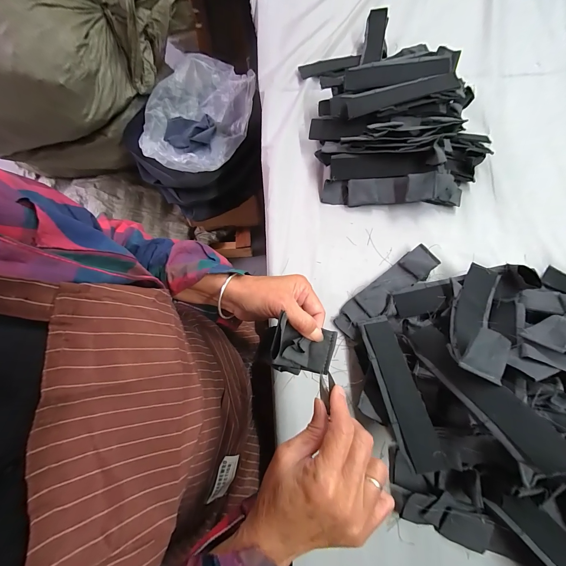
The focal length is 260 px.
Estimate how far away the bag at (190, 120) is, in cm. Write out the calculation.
Edge pixels: (216, 59), (179, 171)
Physical span ≈ 38.6 cm
Apparent span = √((216 - 179)² + (171 - 59)²) = 118 px
Distance from the camera = focal length · physical span / apparent span = 260 · 38.6 / 118 = 85.1 cm
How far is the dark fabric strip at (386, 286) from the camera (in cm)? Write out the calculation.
Edge pixels: (339, 330), (431, 252)
Physical span ≈ 19.6 cm
Apparent span = √((431 - 339)² + (330 - 252)²) = 121 px
Distance from the camera = focal length · physical span / apparent span = 260 · 19.6 / 121 = 42.1 cm
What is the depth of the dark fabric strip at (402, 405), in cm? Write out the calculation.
Edge pixels: (370, 320), (430, 472)
Physical span ≈ 21.8 cm
Apparent span = √((430 - 370)² + (472 - 320)²) = 163 px
Distance from the camera = focal length · physical span / apparent span = 260 · 21.8 / 163 = 34.8 cm
